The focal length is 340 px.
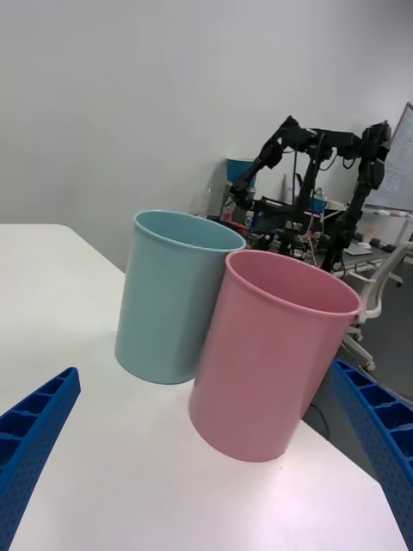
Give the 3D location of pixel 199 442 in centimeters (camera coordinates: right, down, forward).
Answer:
(-0.5, 20.7, 42.3)

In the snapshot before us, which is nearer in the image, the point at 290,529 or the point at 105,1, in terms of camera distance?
the point at 290,529

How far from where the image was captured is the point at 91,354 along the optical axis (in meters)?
0.52

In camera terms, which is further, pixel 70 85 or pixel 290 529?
pixel 70 85

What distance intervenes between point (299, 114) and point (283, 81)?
315mm

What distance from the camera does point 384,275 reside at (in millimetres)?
2092

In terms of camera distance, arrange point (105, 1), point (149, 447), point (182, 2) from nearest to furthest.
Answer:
point (149, 447) → point (105, 1) → point (182, 2)

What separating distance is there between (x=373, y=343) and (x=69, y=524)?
2.86m

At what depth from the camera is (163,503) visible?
0.34 meters

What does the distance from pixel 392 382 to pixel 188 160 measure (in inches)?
76.81

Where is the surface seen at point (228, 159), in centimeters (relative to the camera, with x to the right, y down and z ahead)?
(15.1, -70.8, 202.1)

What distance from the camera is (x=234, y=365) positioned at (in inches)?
14.83

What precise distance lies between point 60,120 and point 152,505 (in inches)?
56.93

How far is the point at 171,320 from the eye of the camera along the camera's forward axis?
1.493ft

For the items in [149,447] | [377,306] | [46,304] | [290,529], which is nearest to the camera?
[290,529]

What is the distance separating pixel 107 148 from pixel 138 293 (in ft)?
4.26

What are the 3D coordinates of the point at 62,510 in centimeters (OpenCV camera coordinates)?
(-13.2, 21.8, 31.4)

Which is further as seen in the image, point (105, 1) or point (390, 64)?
point (390, 64)

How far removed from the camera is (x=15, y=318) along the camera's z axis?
0.55m

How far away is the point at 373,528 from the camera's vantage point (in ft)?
1.24

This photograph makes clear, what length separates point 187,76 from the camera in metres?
1.64

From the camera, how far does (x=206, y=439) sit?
0.43 m

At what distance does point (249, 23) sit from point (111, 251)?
139.9 cm
